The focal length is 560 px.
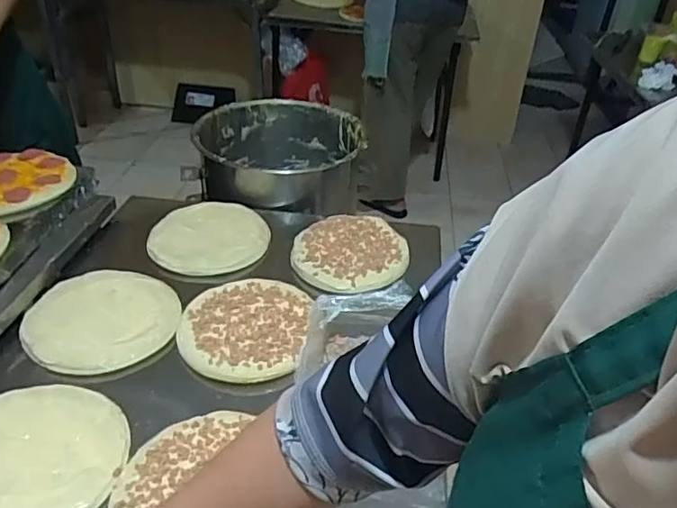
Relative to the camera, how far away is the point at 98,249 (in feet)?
3.03

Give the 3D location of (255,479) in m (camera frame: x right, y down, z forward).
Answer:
(-0.052, 0.142, 0.356)

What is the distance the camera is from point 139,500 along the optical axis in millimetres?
576

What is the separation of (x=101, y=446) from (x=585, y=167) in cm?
60.4

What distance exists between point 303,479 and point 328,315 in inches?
16.64

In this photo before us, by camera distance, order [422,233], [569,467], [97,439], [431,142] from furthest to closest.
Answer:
1. [431,142]
2. [422,233]
3. [97,439]
4. [569,467]

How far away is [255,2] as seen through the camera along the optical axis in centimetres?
230.6

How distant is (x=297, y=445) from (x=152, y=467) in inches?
13.49

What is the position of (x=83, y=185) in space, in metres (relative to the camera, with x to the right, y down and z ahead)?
(-0.442, -0.120, 0.989)

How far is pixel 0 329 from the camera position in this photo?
2.441 feet

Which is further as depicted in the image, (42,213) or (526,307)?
(42,213)

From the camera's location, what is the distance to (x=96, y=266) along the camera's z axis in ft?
2.89

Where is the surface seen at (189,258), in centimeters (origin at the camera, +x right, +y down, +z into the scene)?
(-24.5, 0.8, 93.6)

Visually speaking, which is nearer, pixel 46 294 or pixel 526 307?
pixel 526 307

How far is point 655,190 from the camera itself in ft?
0.67

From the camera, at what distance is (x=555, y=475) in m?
0.21

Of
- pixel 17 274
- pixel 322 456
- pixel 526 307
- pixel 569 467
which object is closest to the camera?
pixel 569 467

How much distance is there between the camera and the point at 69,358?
728 millimetres

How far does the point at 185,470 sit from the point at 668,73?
6.340 feet

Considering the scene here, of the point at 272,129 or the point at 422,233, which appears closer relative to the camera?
the point at 422,233

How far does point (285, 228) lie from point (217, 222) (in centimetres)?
13.6

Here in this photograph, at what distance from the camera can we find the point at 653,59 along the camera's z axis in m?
2.05

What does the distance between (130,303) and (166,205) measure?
0.28 m
